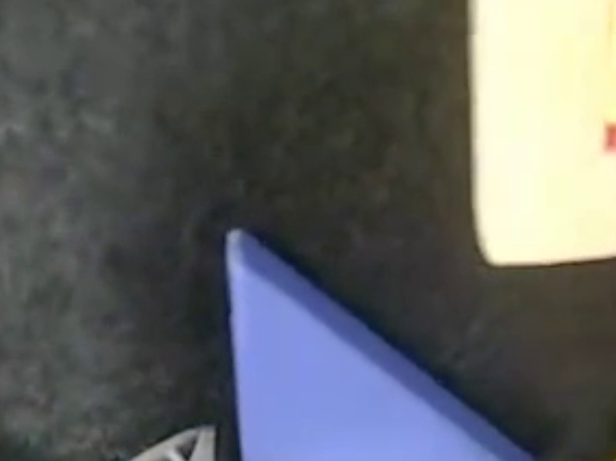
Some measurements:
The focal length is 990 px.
(1) Could you tell me how far apart the surface at <227, 442> and the surface at <131, 188> really are?
Solution: 0.034 m
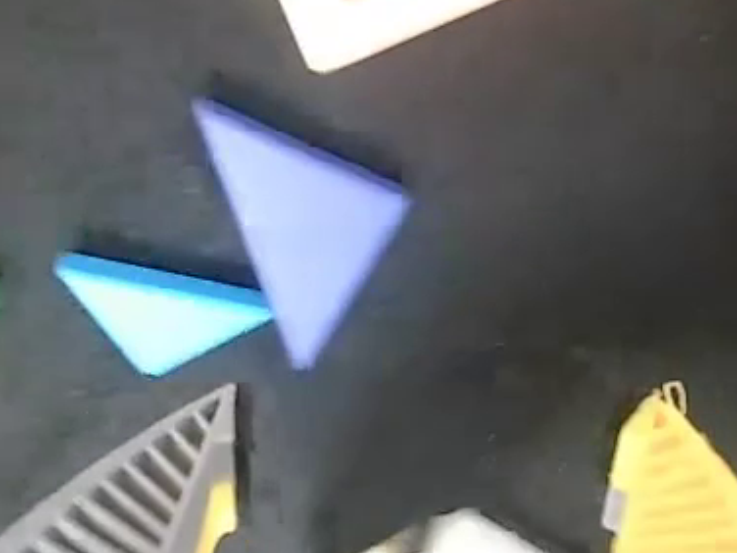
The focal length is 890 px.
(2) Could you tell me how far apart the surface at <434, 314> and the surface at <44, 261> really are?
Solution: 0.090 m
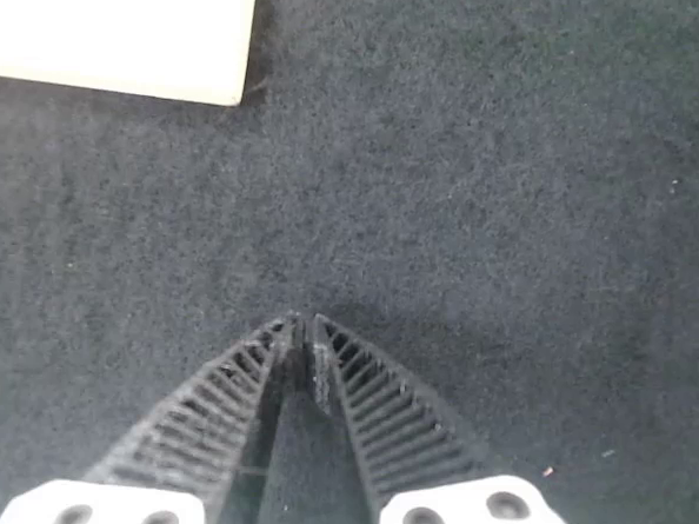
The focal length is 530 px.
(3) Could you tell me how far apart the surface at <410, 391> and the surface at <195, 59> really are?
Solution: 0.102 m
